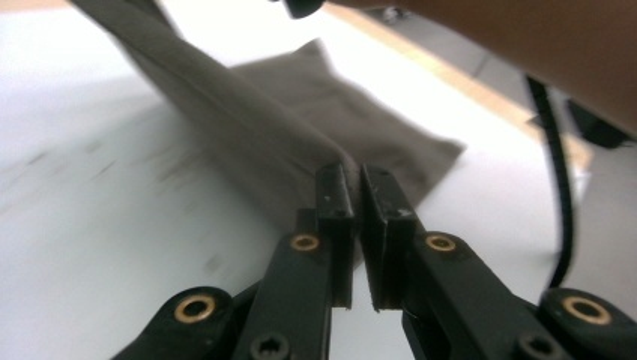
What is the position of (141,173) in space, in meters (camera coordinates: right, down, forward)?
(-0.121, -0.005, 0.221)

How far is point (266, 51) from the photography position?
0.379m

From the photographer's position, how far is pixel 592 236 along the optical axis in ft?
4.510

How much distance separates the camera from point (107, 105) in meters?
0.258

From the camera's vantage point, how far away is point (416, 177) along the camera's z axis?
0.285 metres

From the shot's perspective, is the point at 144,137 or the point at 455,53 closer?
the point at 144,137

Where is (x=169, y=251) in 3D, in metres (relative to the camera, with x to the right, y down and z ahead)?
(-0.087, 0.041, 0.189)

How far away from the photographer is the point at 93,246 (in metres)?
0.180

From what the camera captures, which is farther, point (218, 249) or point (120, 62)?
point (120, 62)

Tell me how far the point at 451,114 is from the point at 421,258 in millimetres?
357

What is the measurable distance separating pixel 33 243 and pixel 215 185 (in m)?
0.102

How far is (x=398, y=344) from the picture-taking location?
0.184 m

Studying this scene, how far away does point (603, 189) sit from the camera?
1640mm

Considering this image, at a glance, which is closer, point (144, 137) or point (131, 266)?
point (131, 266)

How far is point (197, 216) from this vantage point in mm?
209

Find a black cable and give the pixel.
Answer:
(556,164)

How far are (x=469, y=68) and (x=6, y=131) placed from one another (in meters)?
2.561

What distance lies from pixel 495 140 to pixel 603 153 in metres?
2.145
